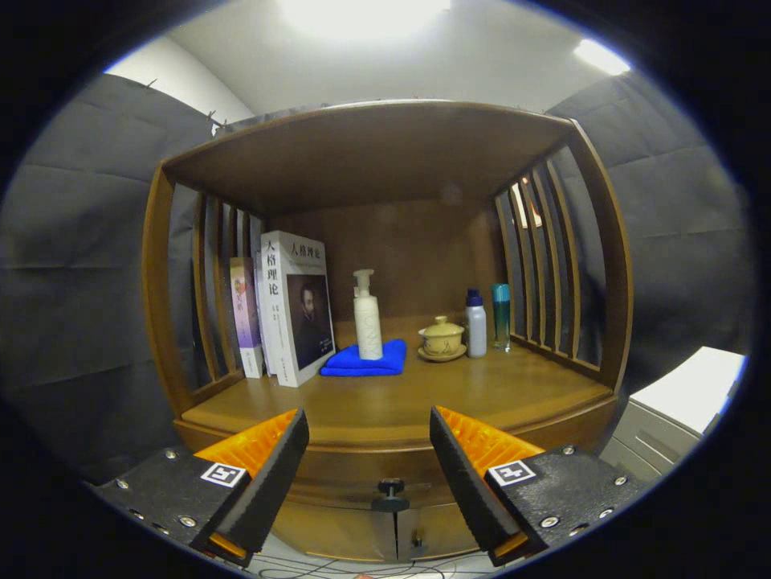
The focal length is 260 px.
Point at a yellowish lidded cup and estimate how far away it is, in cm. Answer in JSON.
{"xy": [442, 338], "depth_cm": 42.2}
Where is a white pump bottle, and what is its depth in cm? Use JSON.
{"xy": [368, 318], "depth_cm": 45.4}
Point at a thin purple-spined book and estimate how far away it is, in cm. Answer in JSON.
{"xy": [245, 318], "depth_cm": 40.9}
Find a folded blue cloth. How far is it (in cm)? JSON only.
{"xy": [364, 367], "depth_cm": 41.3}
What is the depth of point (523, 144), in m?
0.248
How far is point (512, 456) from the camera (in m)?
0.075
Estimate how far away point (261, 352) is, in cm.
43.0
